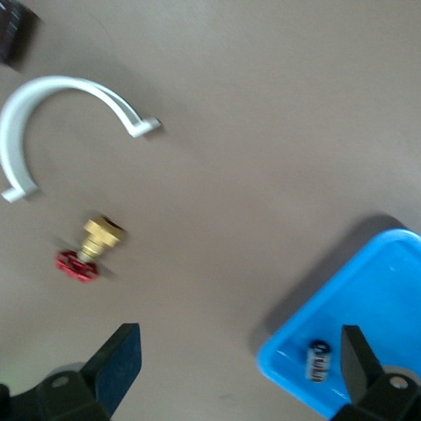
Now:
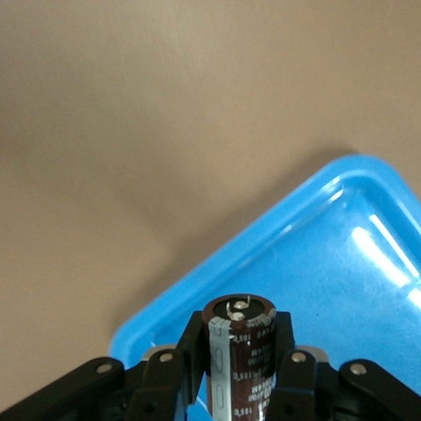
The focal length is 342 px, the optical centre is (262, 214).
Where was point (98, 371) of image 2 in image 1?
on the gripper
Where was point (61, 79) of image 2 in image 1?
[186, 207]
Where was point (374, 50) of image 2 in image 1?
[392, 149]
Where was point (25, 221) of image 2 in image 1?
[182, 294]
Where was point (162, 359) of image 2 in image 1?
on the gripper
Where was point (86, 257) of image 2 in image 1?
[225, 308]
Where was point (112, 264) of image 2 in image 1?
[242, 309]
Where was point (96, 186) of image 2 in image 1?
[223, 267]
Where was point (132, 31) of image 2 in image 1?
[226, 169]
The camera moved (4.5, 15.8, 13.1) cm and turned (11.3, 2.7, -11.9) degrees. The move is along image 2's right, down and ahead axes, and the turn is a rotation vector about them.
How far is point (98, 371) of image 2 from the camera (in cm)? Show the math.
Same point in image 1: it moves with the camera, so can't triangulate
Estimated depth ≈ 10.7 cm
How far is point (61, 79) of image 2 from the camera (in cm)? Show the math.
Same point in image 1: (186, 207)
Lens distortion: small
With the camera's turn undone = (186, 207) rotated by (-11.3, -2.7, 11.9) degrees = (164, 257)
Disparity in y = 257 - 79 = 178 px
Pixels from centre = 257 - 214 = 43 px
Depth = (focal length * move down - pixels from centre * move ahead) / disparity = (342 * 15.8 - 43 * 13.1) / 178 = (5403.6 - 563.3) / 178 = 4840.3 / 178 = 27.2 cm
